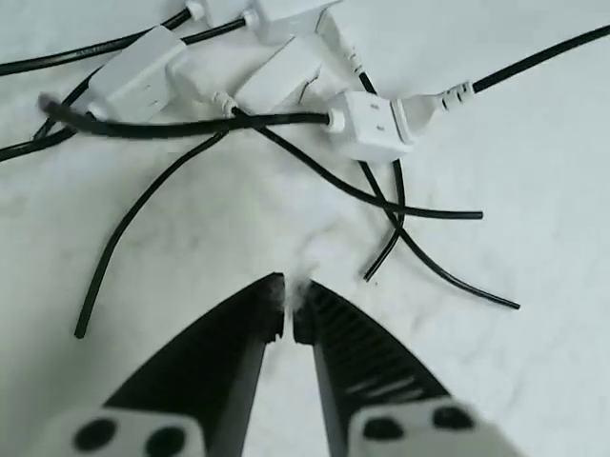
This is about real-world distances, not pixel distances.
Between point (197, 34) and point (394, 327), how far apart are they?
18.8cm

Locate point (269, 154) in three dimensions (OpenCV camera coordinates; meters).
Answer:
(-0.024, -0.040, 0.232)

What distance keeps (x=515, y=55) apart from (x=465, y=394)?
0.20 metres

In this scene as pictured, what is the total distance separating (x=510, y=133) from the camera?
0.825ft

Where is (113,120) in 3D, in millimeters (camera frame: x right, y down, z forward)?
(-100, -54, 216)

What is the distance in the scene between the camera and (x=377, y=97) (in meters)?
0.21

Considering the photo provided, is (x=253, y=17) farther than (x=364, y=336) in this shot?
Yes

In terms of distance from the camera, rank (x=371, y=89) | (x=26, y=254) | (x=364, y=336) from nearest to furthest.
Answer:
1. (x=364, y=336)
2. (x=26, y=254)
3. (x=371, y=89)

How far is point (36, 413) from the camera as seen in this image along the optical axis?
19.1cm

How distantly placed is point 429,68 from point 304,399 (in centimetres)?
19.8

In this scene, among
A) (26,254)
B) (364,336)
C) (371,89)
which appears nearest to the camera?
(364,336)

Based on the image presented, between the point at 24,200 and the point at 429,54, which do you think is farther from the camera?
the point at 429,54

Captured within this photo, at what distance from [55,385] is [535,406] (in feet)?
0.75

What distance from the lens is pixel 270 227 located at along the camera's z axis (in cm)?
22.3

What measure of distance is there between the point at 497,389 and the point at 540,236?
0.09m

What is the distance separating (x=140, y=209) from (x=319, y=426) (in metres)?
0.14

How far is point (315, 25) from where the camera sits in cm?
24.5

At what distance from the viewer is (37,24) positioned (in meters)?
0.24

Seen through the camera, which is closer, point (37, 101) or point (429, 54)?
point (37, 101)

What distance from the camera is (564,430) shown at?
0.702ft

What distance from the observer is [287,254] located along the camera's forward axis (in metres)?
0.22

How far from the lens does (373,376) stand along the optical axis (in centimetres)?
9.1

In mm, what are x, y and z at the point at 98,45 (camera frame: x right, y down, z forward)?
(-110, -94, 220)
